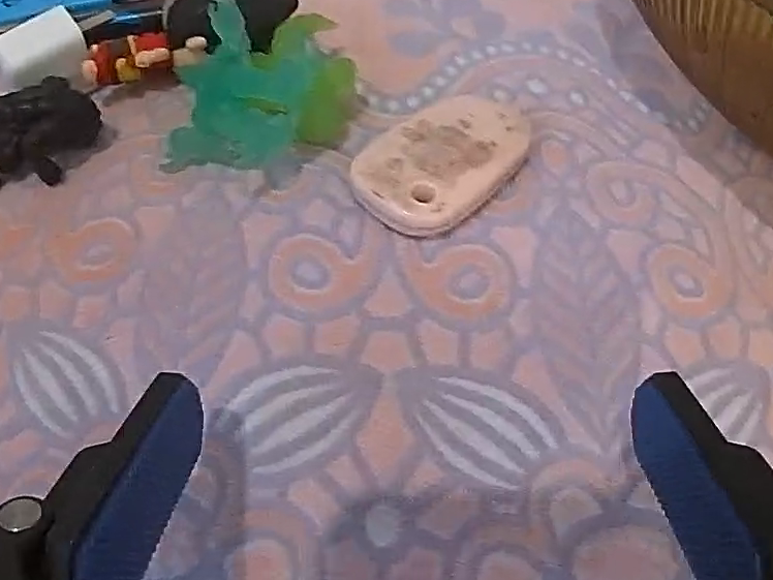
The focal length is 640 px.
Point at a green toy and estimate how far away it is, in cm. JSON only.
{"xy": [258, 105], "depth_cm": 17.1}
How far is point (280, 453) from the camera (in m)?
0.125
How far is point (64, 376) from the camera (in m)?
0.130
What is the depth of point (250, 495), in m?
0.118
